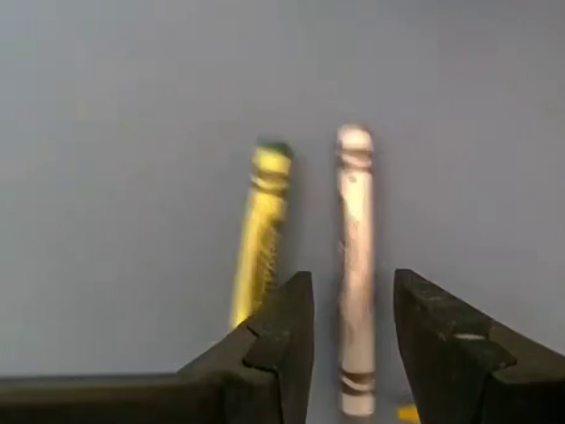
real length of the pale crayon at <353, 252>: 3 in
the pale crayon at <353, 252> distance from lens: 4 in
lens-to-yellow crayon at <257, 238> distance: 4 in
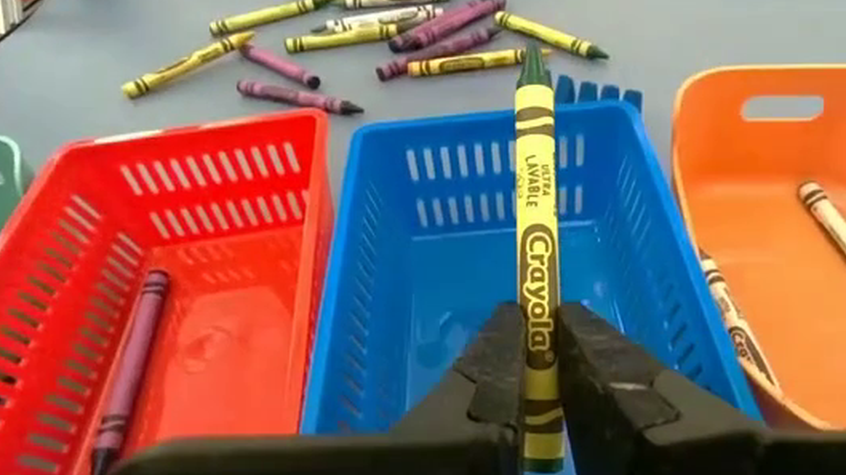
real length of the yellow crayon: 4 in
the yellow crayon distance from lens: 4 in
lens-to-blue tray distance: 9 in
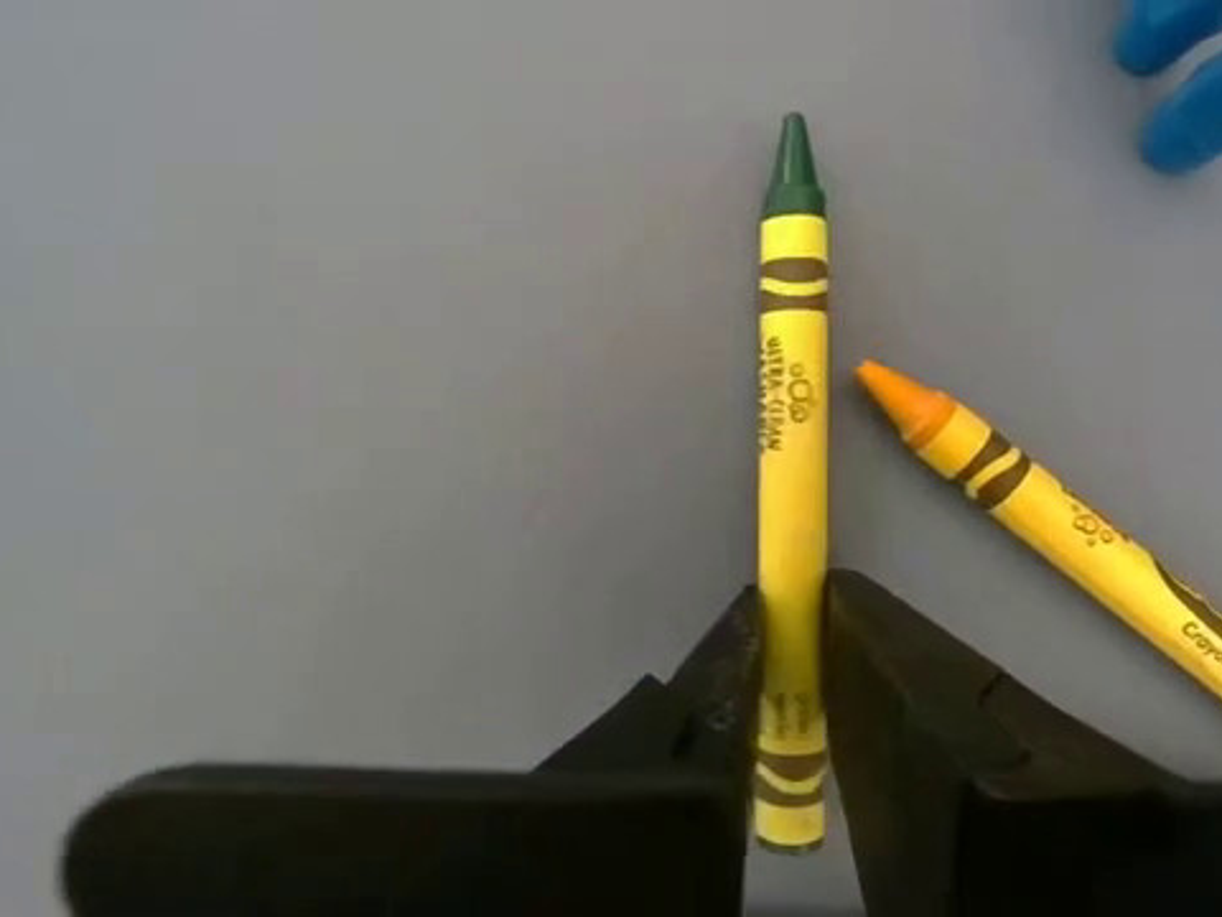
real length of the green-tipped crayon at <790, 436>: 3 in
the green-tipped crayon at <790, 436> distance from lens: 4 in
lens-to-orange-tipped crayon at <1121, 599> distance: 4 in
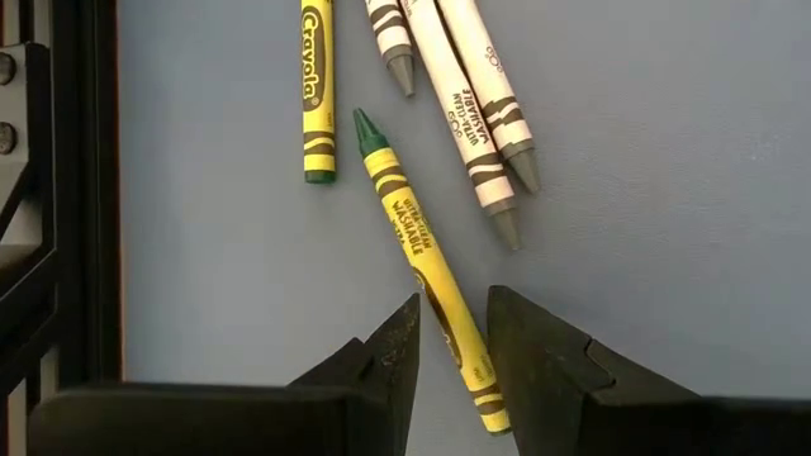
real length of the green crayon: 4 in
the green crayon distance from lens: 4 in
